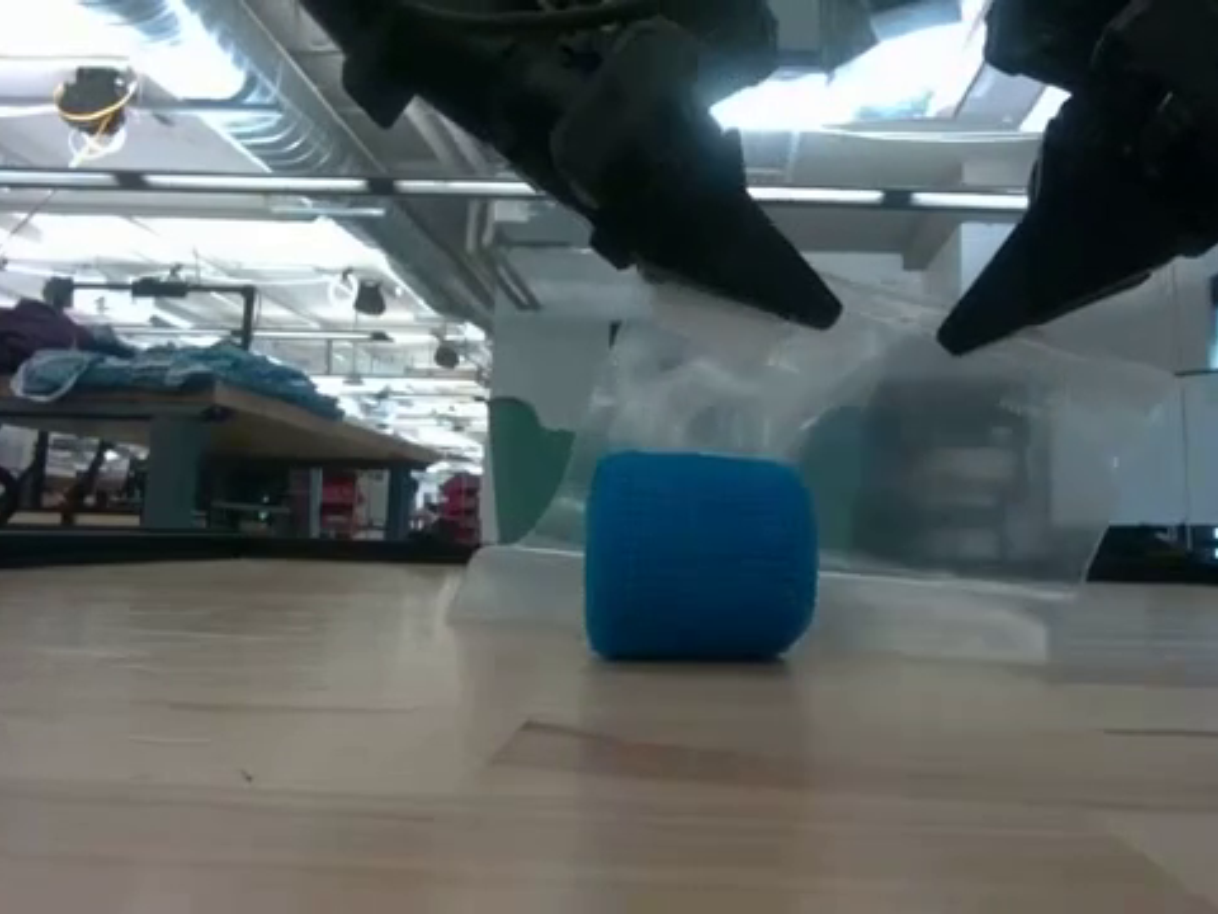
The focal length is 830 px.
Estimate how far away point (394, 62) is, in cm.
33.1
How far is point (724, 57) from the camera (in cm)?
32.2
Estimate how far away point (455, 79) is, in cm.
31.9
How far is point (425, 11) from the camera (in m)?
0.314
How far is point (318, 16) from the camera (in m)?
0.346
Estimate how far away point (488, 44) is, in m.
0.312
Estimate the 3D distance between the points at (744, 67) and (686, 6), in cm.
4.0
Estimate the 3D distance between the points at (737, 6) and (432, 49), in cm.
11.7
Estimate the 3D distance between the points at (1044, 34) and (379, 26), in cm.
24.7
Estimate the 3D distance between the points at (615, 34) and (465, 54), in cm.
9.9
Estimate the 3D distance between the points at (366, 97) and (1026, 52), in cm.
25.6
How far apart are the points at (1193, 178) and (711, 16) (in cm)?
17.5
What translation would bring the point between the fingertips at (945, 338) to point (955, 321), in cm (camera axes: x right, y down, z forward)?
0.1, -0.5, -1.0
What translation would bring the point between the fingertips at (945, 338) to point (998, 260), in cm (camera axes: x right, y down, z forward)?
1.2, -2.4, -2.2
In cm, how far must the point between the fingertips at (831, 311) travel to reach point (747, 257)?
4.0
